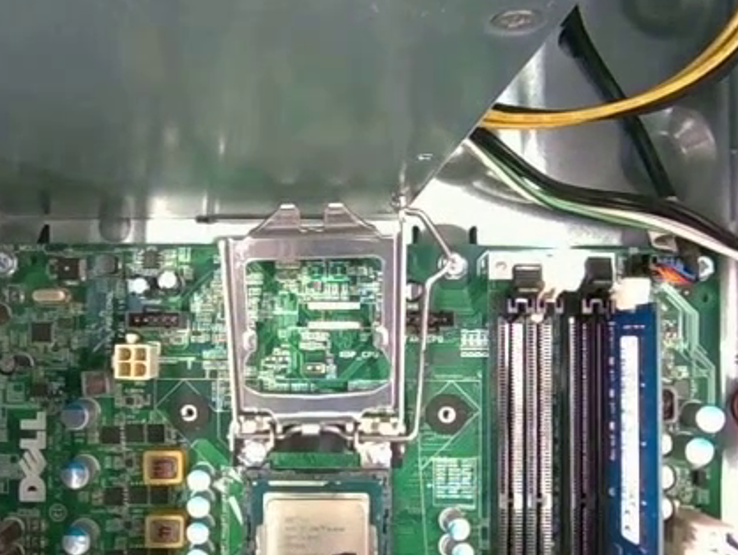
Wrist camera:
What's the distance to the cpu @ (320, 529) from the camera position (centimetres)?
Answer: 19.3
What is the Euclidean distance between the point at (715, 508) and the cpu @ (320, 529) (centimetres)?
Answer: 11.6
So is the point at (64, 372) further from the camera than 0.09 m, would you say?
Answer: yep
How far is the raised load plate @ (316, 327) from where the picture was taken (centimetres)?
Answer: 20.5
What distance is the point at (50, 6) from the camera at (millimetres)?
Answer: 74
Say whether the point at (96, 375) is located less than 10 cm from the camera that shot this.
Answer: nope
